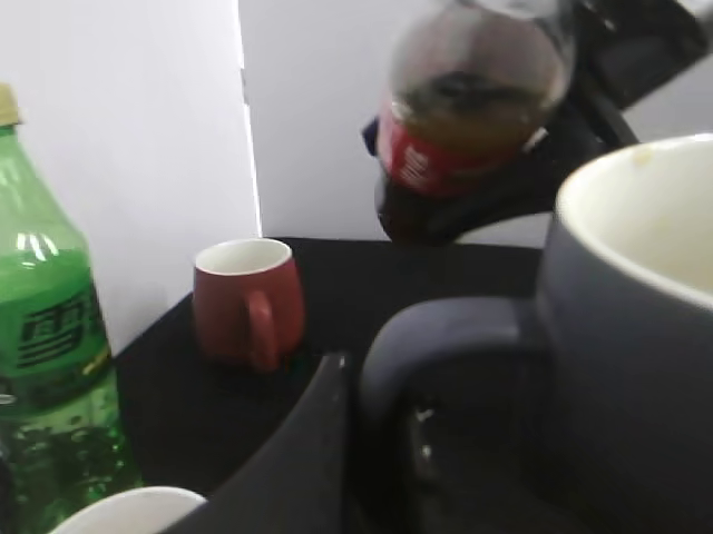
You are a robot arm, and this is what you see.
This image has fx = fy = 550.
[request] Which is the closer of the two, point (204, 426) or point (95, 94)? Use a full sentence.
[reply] When point (204, 426) and point (95, 94) are compared by distance to the camera, the closer is point (204, 426).
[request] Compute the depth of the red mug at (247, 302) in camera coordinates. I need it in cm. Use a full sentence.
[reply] In this image, the depth of the red mug at (247, 302) is roughly 42.0 cm.
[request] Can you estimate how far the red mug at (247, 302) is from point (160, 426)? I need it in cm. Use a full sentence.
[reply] The estimated distance from the red mug at (247, 302) to point (160, 426) is 10.4 cm.
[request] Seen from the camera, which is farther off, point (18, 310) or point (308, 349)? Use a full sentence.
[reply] Of point (18, 310) and point (308, 349), the more remote from the camera is point (308, 349).
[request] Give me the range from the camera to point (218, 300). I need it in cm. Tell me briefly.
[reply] The depth of point (218, 300) is 42.9 cm.
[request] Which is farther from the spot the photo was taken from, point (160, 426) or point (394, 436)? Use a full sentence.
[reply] Between point (160, 426) and point (394, 436), the greater distance from the camera belongs to point (160, 426).
